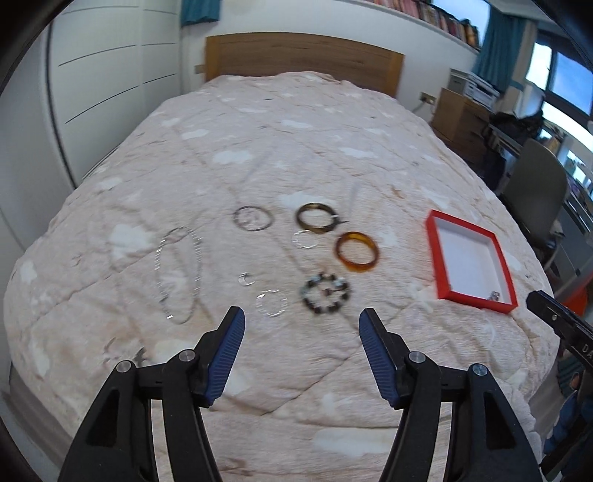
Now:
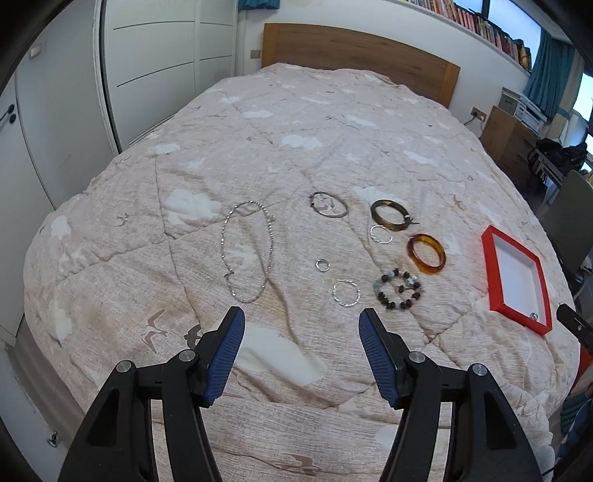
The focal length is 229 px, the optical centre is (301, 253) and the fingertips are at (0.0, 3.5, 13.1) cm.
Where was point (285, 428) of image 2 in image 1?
[220, 434]
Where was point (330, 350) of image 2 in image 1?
[258, 360]
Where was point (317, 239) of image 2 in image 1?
[240, 254]
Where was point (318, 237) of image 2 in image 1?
[241, 252]
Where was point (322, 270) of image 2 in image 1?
[246, 285]
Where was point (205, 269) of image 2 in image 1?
[144, 297]
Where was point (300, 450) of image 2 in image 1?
[234, 453]
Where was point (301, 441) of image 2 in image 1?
[235, 445]
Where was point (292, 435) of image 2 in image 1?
[227, 440]
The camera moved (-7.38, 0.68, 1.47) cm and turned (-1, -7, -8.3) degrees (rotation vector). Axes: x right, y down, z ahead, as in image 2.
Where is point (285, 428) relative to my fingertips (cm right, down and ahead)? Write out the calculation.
Match in image 1: (220, 434)
Lens distortion: too large to triangulate
Depth by eye ≈ 16.9 cm
Right of the camera ≈ -1.5 cm
Down from the camera ≈ 16.6 cm
From the fingertips = (right, down, depth) - fingertips = (-1.5, 16.6, 16.9) - (0.0, 3.5, 13.1) = (-1.5, 13.1, 3.8) cm
Between the fingers? no
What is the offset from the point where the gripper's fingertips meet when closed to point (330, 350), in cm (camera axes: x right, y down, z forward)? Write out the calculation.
Match in image 1: (258, 360)
Lens distortion: too large to triangulate
Depth by eye ≈ 24.6 cm
Right of the camera ≈ 3.4 cm
Down from the camera ≈ 11.2 cm
From the fingertips = (right, down, depth) - fingertips = (3.4, 11.2, 24.6) - (0.0, 3.5, 13.1) = (3.4, 7.7, 11.5) cm
Between the fingers? no
